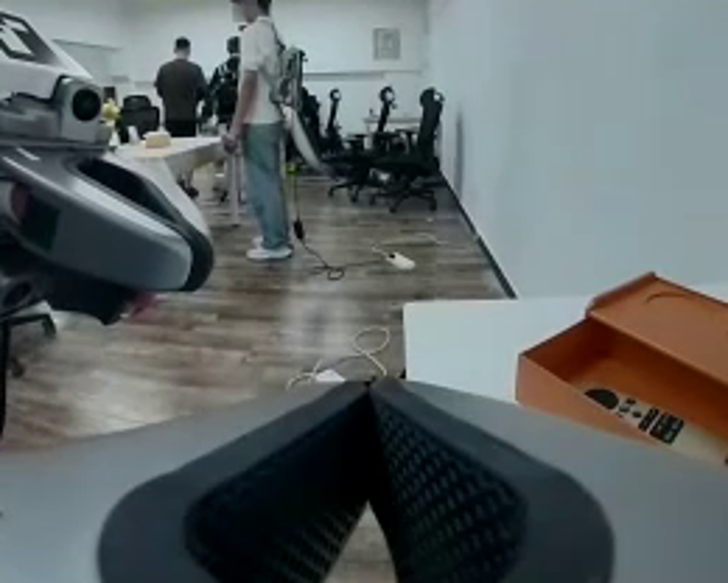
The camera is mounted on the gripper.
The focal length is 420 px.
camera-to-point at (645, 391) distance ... 0.411 m
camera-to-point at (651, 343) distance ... 0.382 m
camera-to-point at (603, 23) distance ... 0.981 m
